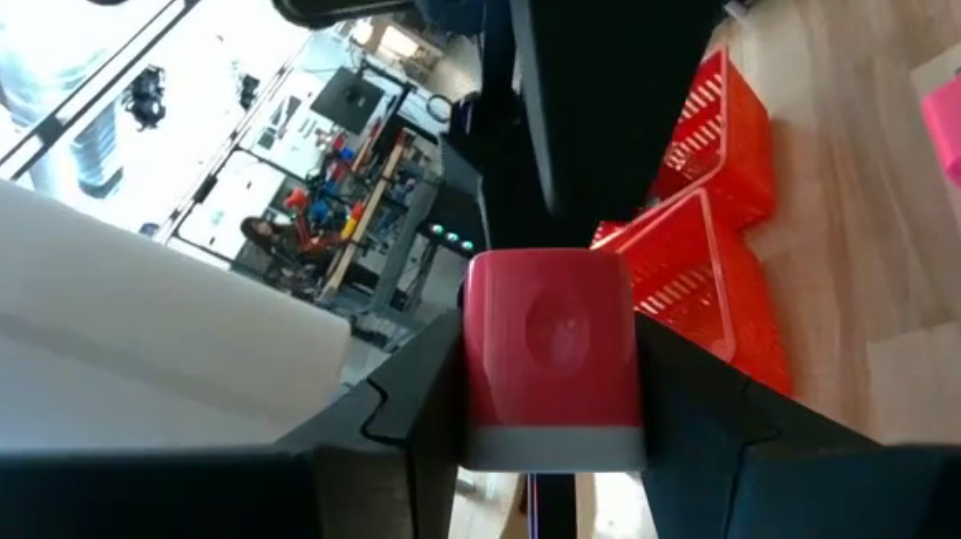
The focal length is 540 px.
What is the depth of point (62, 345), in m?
0.259
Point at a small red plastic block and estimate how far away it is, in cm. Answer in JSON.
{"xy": [548, 355], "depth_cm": 8.6}
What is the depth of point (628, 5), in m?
0.069
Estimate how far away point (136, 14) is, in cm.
274.8
